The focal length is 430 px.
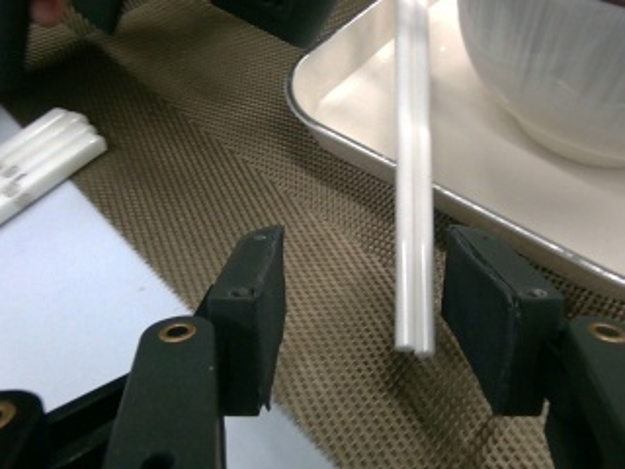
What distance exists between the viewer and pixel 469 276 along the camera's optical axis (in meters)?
0.082

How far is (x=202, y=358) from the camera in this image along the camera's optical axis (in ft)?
0.202

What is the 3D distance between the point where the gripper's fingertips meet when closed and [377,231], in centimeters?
2.6

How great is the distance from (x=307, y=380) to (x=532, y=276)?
0.065 metres

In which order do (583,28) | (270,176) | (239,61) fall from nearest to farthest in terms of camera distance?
(583,28)
(270,176)
(239,61)

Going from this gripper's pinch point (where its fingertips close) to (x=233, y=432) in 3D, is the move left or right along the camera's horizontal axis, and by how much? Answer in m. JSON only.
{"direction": "left", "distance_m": 0.034}

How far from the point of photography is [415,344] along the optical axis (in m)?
0.093

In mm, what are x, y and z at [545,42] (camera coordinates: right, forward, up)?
(53, 93, 44)

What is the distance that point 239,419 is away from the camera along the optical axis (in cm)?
10.9

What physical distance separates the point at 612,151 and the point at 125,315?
0.471ft

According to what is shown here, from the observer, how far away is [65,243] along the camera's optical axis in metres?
0.144

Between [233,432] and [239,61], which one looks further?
[239,61]

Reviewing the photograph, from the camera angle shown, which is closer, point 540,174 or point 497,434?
point 497,434

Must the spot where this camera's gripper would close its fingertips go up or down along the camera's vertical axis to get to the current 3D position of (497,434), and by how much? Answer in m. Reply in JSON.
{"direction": "down", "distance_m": 0.042}

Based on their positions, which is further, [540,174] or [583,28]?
[540,174]

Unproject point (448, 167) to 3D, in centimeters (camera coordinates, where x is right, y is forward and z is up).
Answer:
(4.7, 14.4, 2.3)

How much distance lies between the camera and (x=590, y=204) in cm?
12.9

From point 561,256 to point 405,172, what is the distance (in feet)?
0.150

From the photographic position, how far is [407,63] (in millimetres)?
132

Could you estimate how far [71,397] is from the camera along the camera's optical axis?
115mm

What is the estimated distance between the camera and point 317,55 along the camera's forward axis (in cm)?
16.0

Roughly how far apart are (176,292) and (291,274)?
0.116 ft

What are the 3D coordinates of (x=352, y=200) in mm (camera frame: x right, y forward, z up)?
(14, 143, 12)

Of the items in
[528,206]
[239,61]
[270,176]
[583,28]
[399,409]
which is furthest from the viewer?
[239,61]

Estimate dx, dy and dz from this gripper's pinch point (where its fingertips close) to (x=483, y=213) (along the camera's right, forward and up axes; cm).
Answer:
(3.2, 0.1, 1.2)

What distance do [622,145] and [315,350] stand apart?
3.77 inches

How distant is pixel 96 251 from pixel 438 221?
111 millimetres
